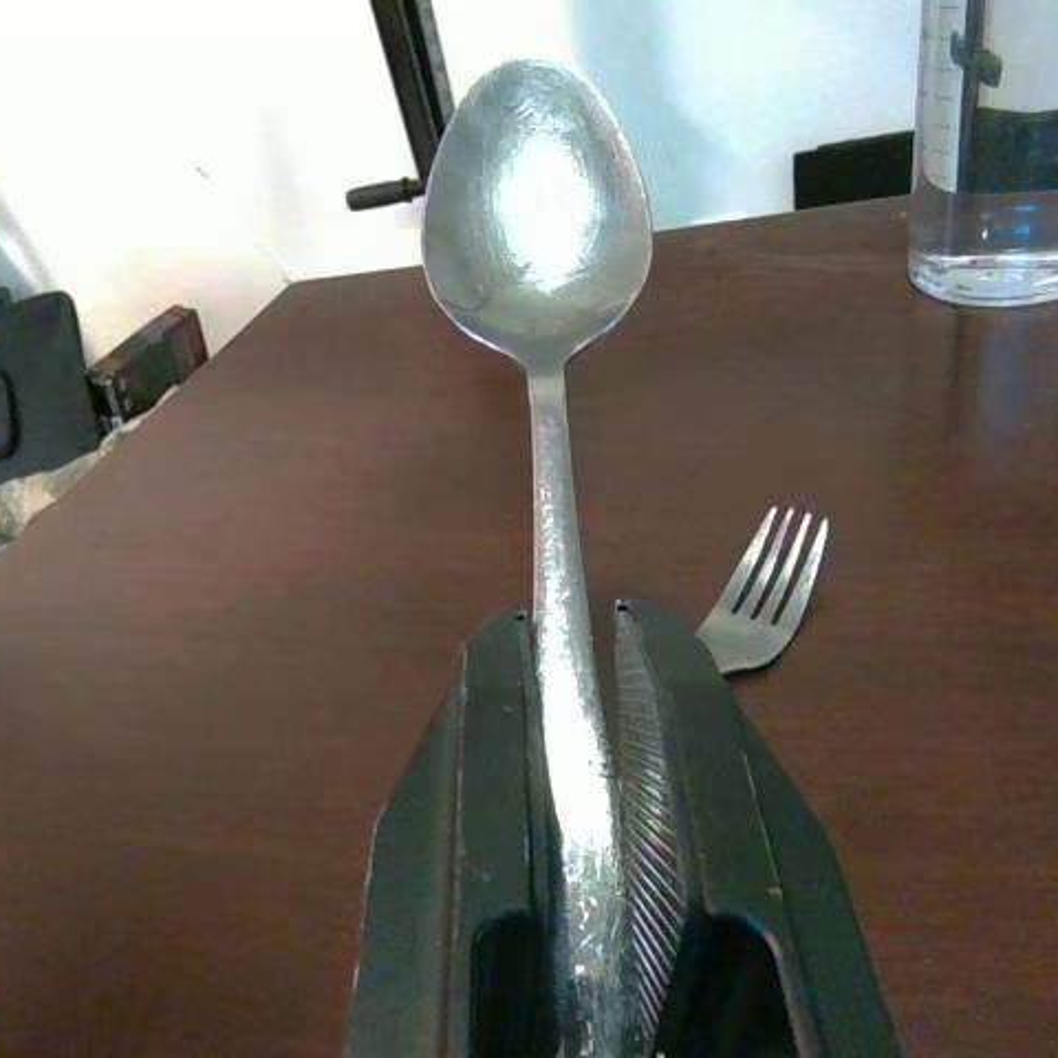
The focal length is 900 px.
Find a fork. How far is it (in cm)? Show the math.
Location: (765, 589)
Opposite edges: (734, 571), (806, 613)
Size in pixels = sqrt((806 - 734)^2 + (613 - 571)^2) = 83 px
True size: about 2.3 cm
Distance = focal length * true size / size in pixels = 900 * 2.3 / 83 = 24.9 cm
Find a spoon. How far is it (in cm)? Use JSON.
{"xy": [536, 208], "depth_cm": 15.1}
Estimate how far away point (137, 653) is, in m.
0.292
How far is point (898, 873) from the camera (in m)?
0.168
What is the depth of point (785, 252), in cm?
43.2
